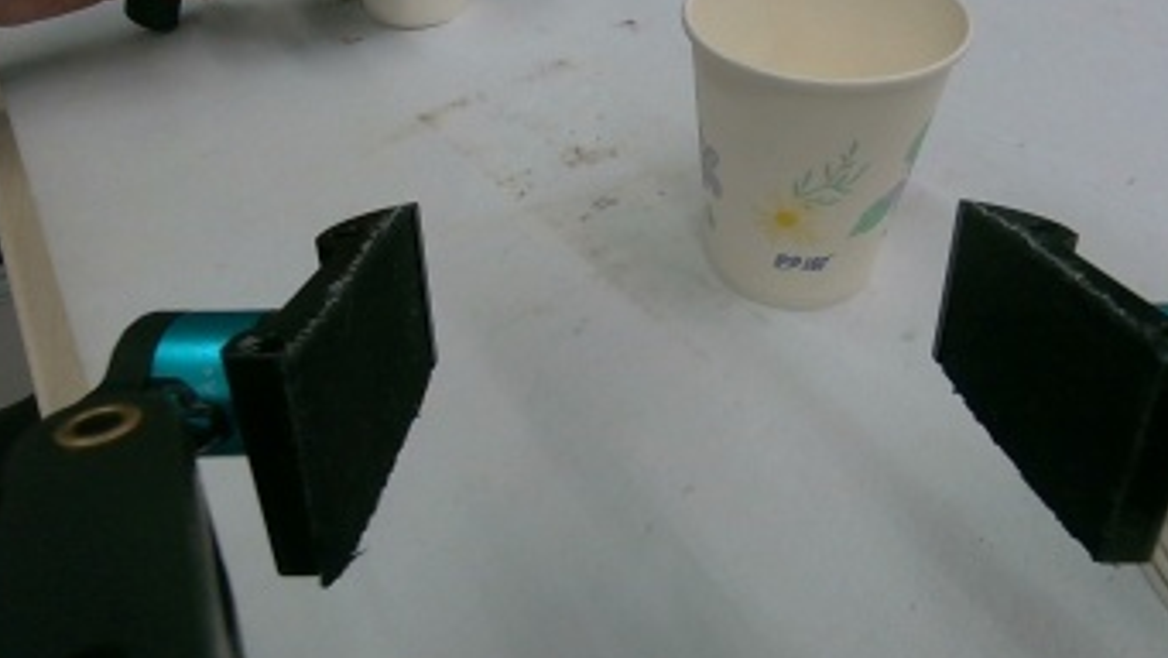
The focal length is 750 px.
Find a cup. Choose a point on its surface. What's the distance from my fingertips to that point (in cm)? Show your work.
Where the fingertips would meet: at (685, 333), depth ~ 11.2 cm
Cup: at (830, 35), depth ~ 21.8 cm
Forward = object depth - fingertip depth = 21.8 - 11.2 = 10.6 cm
Right of the fingertips ~ 5.1 cm
Down from the fingertips ~ -8.1 cm
Straight-line distance = sqrt(forward**2 + right**2 + down**2) = sqrt(10.6**2 + 5.1**2 + (-8.1)**2) = 14.3 cm
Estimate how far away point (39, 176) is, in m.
0.289
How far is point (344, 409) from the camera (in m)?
0.082
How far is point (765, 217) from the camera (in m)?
0.199
